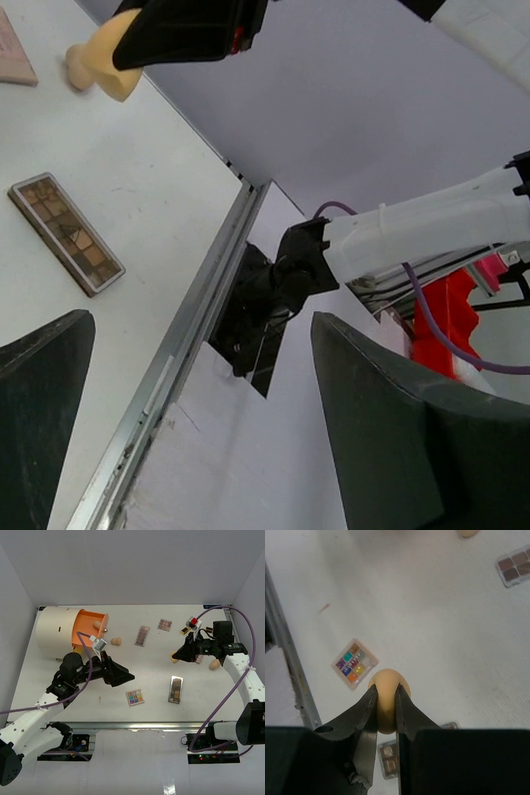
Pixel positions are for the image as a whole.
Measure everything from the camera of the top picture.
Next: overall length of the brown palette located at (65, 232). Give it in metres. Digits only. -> 0.129
